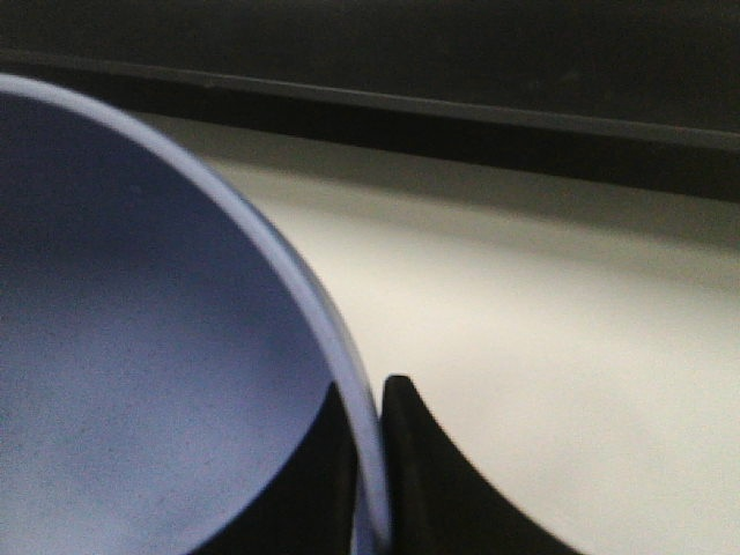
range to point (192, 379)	153 millimeters.
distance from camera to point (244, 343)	149 millimeters.
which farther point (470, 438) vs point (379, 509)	Point (470, 438).
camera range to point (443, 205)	339 millimeters.
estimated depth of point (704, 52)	242 millimeters.
